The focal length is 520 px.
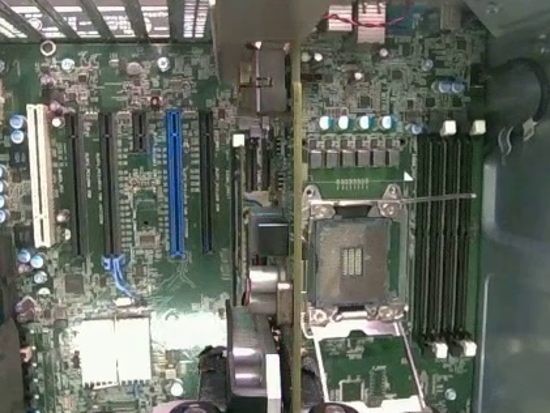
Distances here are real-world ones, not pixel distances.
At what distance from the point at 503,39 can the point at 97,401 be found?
348mm

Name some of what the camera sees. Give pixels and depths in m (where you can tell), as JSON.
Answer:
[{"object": "motherboard", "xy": [140, 221], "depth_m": 0.322}, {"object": "gpu", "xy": [291, 285]}]

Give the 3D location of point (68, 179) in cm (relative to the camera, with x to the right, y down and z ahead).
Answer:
(-12.9, -1.7, 31.1)

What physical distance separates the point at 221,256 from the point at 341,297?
0.086m

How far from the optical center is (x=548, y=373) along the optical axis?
0.300 metres

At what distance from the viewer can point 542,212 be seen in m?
0.304

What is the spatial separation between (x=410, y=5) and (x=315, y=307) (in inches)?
7.84

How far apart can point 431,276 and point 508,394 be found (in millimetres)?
86

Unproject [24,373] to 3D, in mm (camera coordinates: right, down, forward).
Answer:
(-163, 108, 318)

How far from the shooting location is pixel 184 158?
32.3 cm

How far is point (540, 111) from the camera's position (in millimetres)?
304

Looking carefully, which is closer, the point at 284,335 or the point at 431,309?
the point at 284,335

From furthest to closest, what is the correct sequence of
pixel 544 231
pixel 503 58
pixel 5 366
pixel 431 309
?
pixel 431 309, pixel 503 58, pixel 544 231, pixel 5 366

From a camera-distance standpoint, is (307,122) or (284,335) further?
(307,122)

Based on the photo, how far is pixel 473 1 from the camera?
290 millimetres

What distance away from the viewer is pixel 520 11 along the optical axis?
26.4 centimetres

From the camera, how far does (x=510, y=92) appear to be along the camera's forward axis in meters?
0.330

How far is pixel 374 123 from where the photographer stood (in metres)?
0.343
